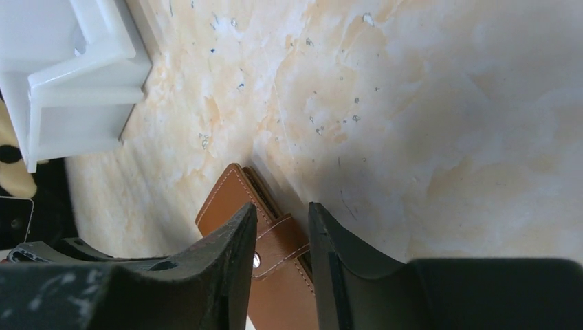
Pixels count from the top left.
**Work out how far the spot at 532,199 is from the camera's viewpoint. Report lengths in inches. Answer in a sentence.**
The estimated depth of the spot at 532,199 from the camera is 3.7 inches.

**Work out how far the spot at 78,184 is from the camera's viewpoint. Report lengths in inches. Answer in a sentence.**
The estimated depth of the spot at 78,184 from the camera is 19.4 inches.

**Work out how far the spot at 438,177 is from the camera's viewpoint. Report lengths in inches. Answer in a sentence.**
The estimated depth of the spot at 438,177 from the camera is 4.4 inches.

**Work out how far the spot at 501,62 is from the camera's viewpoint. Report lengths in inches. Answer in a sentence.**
The estimated depth of the spot at 501,62 from the camera is 3.6 inches.

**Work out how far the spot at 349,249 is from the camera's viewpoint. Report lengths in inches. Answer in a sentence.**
The estimated depth of the spot at 349,249 from the camera is 3.4 inches.

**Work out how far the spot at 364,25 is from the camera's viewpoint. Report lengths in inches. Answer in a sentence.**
The estimated depth of the spot at 364,25 from the camera is 4.7 inches.

